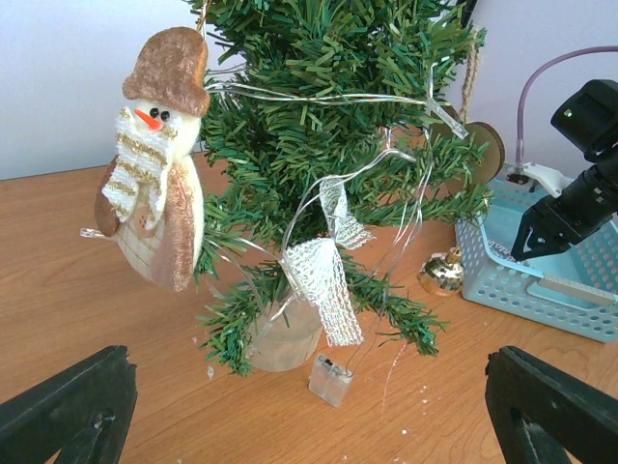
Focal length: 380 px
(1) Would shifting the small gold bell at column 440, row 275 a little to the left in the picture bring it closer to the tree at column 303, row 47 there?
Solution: yes
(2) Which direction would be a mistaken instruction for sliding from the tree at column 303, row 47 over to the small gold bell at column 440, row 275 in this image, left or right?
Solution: left
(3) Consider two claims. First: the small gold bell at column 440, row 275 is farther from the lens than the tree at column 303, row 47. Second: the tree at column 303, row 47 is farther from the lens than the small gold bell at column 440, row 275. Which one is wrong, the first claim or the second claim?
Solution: the second claim
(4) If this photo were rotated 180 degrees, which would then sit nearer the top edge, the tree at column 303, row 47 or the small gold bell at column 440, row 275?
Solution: the small gold bell
